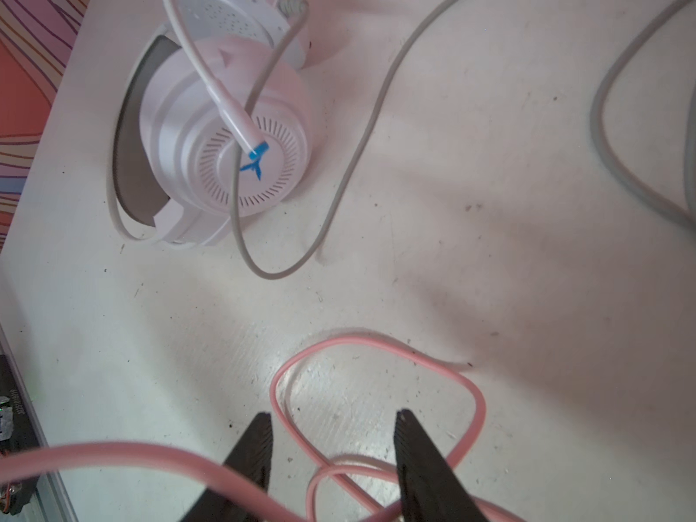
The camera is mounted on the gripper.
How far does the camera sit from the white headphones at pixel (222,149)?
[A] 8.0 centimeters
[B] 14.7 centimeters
[B]
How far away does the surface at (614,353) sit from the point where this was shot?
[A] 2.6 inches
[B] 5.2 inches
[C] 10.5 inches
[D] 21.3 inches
[B]
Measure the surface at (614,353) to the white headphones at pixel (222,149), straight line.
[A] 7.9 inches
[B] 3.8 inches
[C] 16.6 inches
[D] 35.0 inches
[A]
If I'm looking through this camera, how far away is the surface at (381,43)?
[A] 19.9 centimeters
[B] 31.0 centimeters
[A]
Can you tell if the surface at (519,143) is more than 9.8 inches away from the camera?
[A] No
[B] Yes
[A]
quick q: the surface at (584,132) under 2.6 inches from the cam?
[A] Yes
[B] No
[B]
